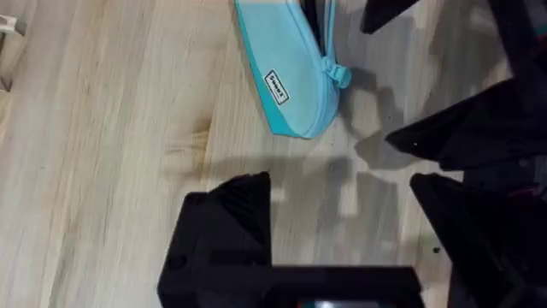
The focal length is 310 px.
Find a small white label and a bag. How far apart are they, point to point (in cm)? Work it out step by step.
Small white label: at (278, 91), depth: about 30.9 cm
Bag: at (299, 75), depth: about 28.0 cm
Gap in the image plane: about 2.0 cm
Depth gap = 30.9 - 28.0 = 2.9 cm
Total distance = sqrt(gap in the image plane^2 + depth gap^2) = sqrt(2.0^2 + 2.9^2) = 3.5 cm
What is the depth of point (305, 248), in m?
0.34
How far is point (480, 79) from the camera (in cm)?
35.4
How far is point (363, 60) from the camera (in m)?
0.36
